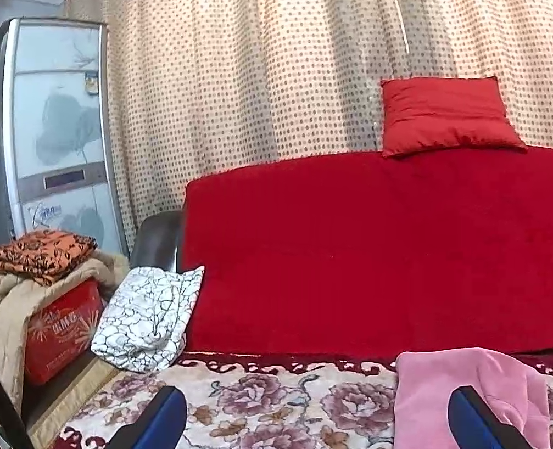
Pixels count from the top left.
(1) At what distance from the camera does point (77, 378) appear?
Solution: roughly 67.7 centimeters
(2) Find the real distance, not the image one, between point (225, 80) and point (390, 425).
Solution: roughly 120.7 centimeters
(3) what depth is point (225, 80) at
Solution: roughly 119.3 centimeters
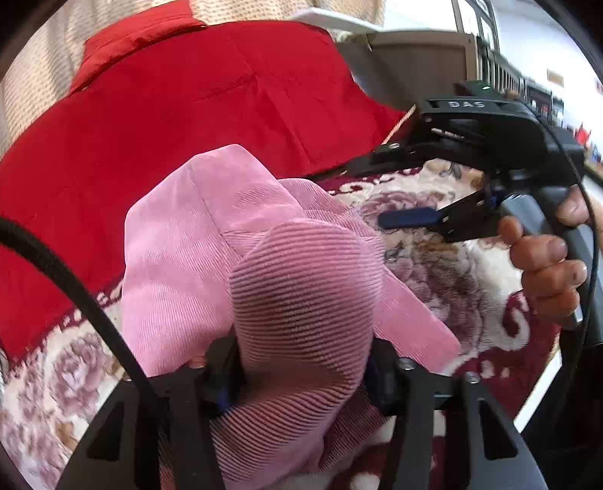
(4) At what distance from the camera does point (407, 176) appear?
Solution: roughly 44.4 centimeters
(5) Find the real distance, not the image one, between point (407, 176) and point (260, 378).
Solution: roughly 47.8 centimeters
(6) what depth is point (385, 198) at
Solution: roughly 36.2 centimeters
